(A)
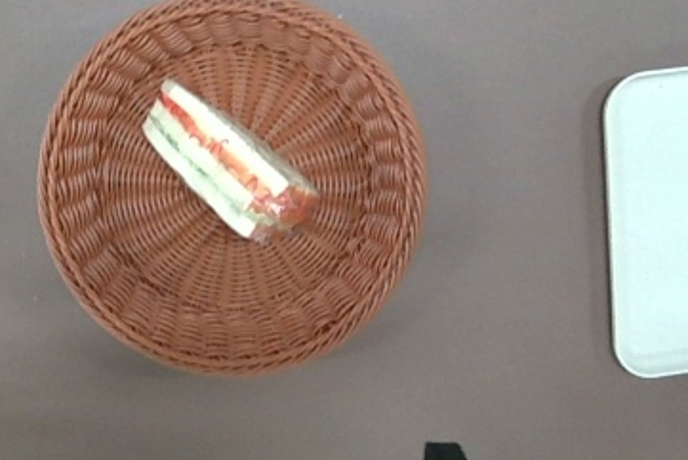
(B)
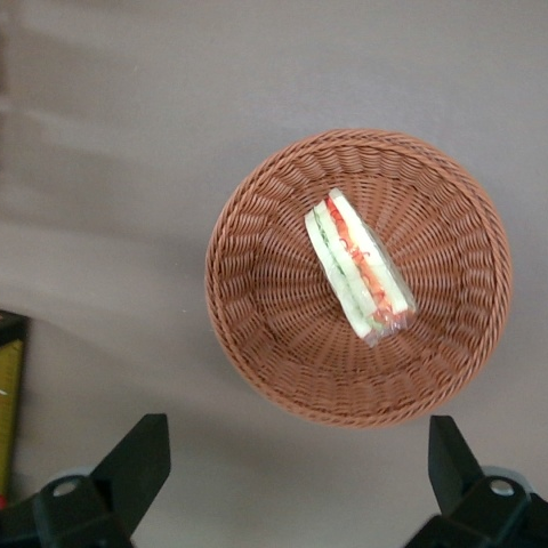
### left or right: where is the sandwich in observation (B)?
right

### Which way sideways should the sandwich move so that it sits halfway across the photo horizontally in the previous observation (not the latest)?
right

